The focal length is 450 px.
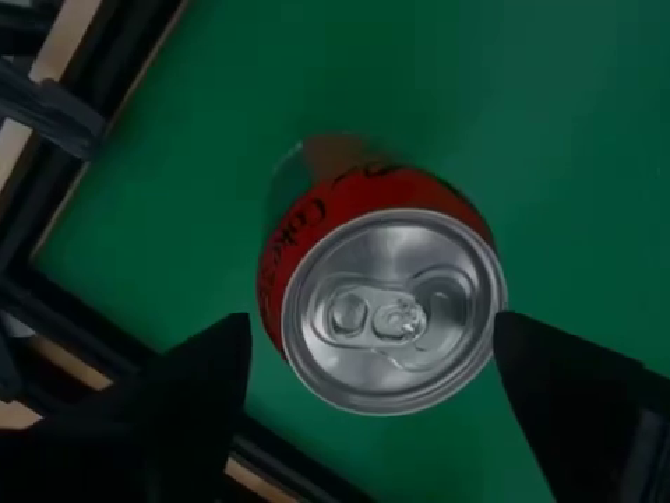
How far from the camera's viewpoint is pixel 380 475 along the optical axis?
0.985ft

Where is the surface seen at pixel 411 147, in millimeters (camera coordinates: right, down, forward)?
(37, -50, 219)

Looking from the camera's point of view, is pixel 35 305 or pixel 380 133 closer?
pixel 380 133

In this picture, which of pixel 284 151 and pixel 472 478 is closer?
pixel 284 151

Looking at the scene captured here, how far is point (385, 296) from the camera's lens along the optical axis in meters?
0.115

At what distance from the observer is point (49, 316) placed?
24.7 centimetres

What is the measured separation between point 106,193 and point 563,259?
0.794 feet

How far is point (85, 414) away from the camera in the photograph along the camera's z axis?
60 mm

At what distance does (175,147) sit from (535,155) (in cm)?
17.6

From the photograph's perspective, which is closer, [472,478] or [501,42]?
[501,42]

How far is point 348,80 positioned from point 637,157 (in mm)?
141

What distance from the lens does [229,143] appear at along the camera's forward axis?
0.733ft

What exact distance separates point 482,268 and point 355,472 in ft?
0.777

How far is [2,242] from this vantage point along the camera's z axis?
0.231 metres

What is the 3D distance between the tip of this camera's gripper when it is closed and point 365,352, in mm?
11

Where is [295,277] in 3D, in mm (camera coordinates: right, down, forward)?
(-10, 6, 111)

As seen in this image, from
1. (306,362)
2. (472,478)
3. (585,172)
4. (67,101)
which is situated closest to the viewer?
(306,362)

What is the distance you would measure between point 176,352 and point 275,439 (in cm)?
23.3

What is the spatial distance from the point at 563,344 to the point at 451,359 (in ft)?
0.126

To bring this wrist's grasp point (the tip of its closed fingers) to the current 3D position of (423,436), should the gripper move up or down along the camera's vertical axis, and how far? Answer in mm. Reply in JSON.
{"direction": "down", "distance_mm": 97}

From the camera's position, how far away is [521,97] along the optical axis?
0.207m

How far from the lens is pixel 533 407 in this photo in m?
0.090

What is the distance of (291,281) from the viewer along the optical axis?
0.365ft

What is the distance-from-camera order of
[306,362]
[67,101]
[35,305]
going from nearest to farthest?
[306,362], [67,101], [35,305]

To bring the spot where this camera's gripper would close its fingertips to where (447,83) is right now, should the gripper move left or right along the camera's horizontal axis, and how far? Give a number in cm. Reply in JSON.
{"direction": "right", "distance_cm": 4.3}

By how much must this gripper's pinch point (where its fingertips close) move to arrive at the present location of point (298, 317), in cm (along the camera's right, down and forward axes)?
(-1.8, -0.3, 0.5)

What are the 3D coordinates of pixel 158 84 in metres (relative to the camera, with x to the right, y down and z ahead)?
(-0.085, -0.080, 0.215)
